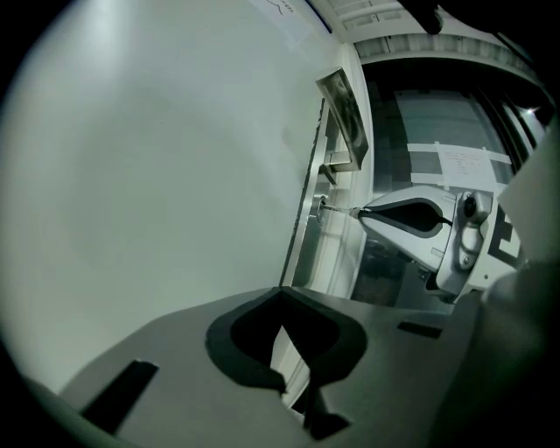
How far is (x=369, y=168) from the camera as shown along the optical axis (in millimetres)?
264

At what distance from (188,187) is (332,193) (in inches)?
7.52

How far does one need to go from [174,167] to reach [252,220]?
0.231 ft

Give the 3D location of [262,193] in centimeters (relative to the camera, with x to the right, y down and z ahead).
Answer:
(-1.7, -2.6, 11.7)

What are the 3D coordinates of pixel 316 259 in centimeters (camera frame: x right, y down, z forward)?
(5.3, 5.4, 18.9)

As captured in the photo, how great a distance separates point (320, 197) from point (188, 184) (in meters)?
0.15

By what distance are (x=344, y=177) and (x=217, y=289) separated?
243 millimetres

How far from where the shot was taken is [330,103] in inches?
3.50

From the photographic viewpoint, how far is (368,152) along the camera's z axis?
0.862 feet

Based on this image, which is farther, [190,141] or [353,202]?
[353,202]

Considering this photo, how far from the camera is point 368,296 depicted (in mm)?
426

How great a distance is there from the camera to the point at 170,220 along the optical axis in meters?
0.07

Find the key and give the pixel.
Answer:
[343,211]

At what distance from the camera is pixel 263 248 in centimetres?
12.6

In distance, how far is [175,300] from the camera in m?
0.07

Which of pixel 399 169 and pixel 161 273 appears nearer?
pixel 161 273

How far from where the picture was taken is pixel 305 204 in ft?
0.52

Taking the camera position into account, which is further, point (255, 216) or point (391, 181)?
point (391, 181)
